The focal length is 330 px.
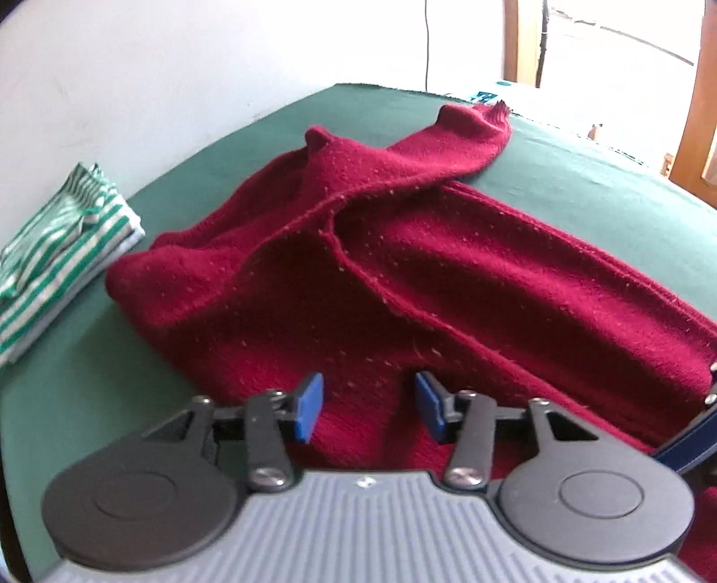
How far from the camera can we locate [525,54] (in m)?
0.967

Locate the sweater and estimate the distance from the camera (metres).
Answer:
(447,287), 0.176 metres

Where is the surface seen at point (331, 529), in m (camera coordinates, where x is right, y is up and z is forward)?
(-0.006, -0.037, 0.044)

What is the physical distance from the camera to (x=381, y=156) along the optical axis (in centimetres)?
24.7

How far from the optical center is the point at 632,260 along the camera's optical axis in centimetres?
20.0

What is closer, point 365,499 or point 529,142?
point 365,499

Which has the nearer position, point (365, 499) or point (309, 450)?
point (365, 499)

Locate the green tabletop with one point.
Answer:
(103, 403)

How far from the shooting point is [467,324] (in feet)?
0.543

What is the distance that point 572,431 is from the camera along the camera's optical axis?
0.240 feet

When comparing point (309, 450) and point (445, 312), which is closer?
point (309, 450)

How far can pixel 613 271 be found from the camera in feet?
0.542

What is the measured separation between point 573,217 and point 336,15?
589mm

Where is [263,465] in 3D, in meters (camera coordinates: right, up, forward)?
(-0.022, -0.035, 0.061)

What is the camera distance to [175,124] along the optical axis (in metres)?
0.395

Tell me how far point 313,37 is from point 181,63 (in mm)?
259

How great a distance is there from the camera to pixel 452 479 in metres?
0.057

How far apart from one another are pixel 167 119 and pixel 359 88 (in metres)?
0.340

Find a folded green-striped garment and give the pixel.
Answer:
(58, 250)

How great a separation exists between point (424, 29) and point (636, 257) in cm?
79.5
